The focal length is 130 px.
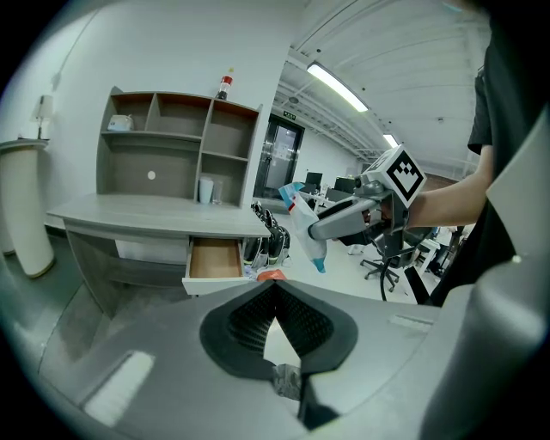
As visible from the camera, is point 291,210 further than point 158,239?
No

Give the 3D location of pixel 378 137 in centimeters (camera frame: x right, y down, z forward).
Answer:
(302.0, -236.8, 282.0)

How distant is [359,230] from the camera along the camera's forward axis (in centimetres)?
15.8

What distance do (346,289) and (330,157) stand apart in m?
4.311

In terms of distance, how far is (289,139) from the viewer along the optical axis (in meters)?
3.571

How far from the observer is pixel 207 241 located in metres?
0.521

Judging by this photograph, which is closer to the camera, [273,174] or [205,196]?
[205,196]

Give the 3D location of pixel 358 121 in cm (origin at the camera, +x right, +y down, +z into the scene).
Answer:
(215.9, -249.3, 254.2)

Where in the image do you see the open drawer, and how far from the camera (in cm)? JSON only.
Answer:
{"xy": [214, 258], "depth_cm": 48.2}

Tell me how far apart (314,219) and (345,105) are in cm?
350.9

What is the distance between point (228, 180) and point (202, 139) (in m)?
0.291

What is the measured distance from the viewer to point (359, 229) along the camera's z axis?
6.18 inches

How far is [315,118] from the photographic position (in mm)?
3074

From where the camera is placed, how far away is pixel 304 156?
12.608ft

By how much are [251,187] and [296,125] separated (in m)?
3.707

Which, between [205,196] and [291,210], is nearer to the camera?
[291,210]

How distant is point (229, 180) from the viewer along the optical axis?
77.7 centimetres

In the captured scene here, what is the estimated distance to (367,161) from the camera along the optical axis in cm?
463.3

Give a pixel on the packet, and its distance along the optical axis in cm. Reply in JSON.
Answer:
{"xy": [302, 218], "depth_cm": 18.0}
